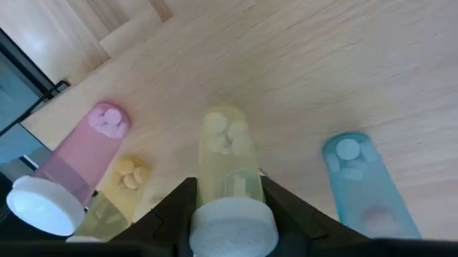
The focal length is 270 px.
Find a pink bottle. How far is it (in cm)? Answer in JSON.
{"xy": [50, 195], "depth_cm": 9.2}
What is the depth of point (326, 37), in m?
0.098
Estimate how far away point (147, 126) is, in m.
0.143
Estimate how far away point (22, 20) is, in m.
0.165
